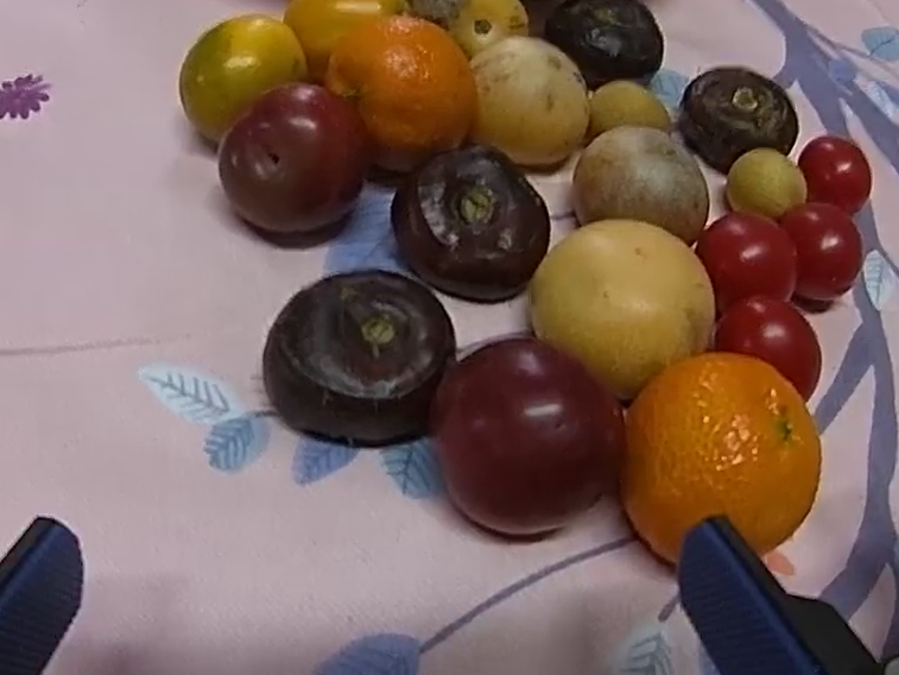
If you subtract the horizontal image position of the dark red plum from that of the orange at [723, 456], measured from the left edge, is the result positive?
yes
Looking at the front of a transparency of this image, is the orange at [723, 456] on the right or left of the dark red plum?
right
